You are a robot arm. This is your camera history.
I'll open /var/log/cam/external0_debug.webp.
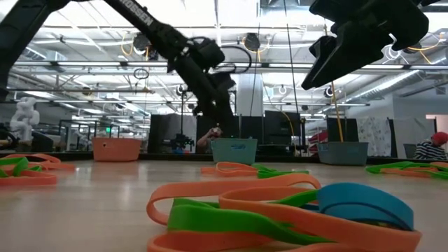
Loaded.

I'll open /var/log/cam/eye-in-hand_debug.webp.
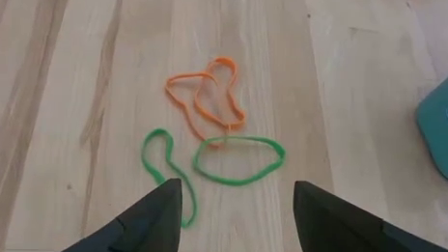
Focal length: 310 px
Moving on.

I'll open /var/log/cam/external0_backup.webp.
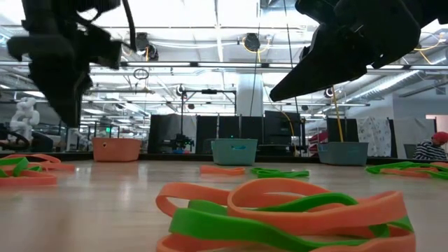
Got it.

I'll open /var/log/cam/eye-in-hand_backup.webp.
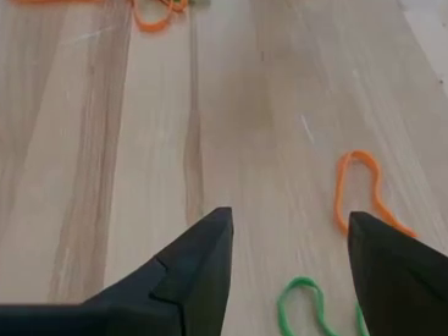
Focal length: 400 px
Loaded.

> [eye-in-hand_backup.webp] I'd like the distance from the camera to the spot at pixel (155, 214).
208 mm
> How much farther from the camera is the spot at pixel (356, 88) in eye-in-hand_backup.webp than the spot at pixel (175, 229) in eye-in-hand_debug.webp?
185 mm
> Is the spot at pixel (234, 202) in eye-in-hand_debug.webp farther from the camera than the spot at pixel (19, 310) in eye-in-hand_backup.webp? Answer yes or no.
Yes
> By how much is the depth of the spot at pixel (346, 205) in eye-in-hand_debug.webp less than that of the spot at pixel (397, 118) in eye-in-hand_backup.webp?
178 mm
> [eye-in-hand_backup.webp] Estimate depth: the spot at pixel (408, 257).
74 mm
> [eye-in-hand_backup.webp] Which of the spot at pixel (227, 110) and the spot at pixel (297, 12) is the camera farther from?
The spot at pixel (297, 12)
